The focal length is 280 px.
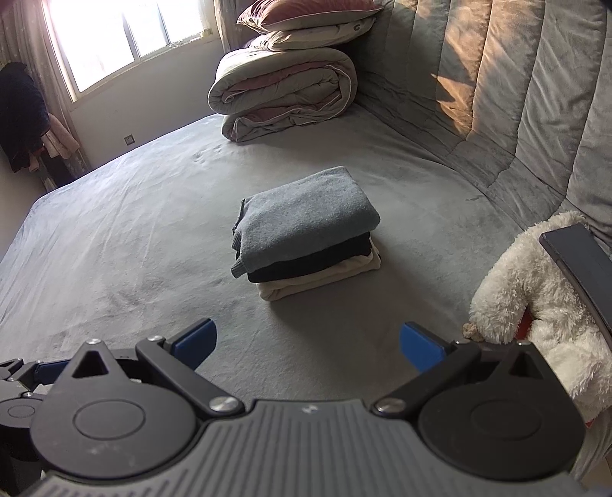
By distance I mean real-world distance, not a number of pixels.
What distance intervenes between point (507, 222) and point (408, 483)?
52.2cm

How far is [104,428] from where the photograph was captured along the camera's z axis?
1.58 inches

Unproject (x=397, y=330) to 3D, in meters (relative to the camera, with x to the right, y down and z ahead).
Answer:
(0.123, 0.105, 0.362)

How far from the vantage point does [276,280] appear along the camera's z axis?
0.41 m

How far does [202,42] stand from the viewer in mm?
1688

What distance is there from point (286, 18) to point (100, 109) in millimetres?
2088

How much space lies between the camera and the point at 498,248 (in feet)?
1.29

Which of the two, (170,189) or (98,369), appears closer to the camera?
(98,369)

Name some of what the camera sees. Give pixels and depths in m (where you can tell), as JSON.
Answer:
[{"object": "window", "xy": [122, 34]}, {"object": "padded grey headboard", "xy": [516, 95], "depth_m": 0.359}, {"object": "rolled duvet", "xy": [283, 91], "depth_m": 0.819}, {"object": "white plush toy", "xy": [536, 306], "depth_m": 0.276}, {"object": "grey bed", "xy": [134, 237], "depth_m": 0.647}]

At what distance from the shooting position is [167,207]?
0.71m

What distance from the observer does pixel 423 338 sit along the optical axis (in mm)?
104

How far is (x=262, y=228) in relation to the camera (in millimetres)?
394

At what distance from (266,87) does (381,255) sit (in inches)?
27.33

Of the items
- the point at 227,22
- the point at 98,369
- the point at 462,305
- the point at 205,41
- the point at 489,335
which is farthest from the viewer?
the point at 205,41

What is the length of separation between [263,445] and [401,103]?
33.95 inches

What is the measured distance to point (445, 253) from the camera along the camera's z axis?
0.42 metres

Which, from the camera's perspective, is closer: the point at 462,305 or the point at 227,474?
the point at 227,474

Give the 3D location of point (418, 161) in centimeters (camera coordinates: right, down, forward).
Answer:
(26.5, -22.0, 61.8)
